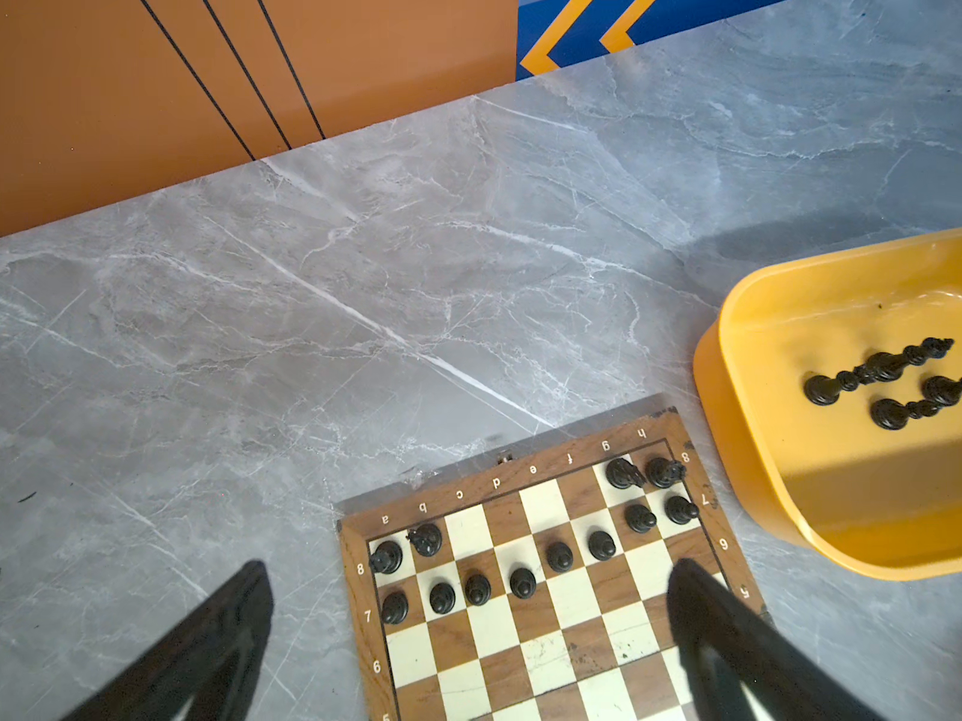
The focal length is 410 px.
1. After the gripper moves 200 millimeters in its pointing direction, are the fingertips beyond the point level with the yellow tray seen at (x=928, y=499)? Write 1 for yes and 0 for no.
1
2. the spot where the yellow tray seen at (x=928, y=499) is: what camera-relative move (left/right, up/down, forward/back) gets the board seen at (x=571, y=652) there? No need to be exact.
right 234 millimeters, up 76 millimeters, forward 23 millimeters
